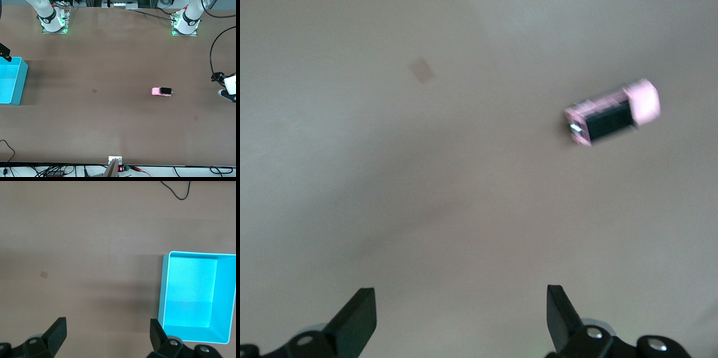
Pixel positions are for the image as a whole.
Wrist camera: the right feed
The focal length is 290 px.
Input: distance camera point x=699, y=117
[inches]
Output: approximately 17.7 in
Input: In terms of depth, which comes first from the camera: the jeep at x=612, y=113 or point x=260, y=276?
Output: the jeep at x=612, y=113
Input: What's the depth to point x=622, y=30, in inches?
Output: approximately 15.6 in
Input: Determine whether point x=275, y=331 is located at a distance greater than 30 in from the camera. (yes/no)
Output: no
